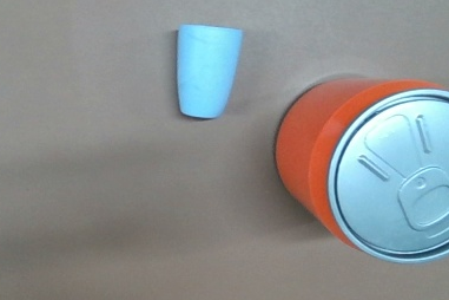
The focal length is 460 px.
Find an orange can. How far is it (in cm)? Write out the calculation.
Position in the image: (397, 163)
Edge pixels: (389, 260), (393, 79)
Span in pixels = √((393 - 389)² + (260 - 79)²) = 181 px
True span ≈ 17.4 cm
Distance = focal length × true span / span in pixels = 460 × 17.4 / 181 = 44.2 cm
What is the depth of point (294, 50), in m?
0.587
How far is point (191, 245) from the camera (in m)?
0.657
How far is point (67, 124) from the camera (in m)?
0.618
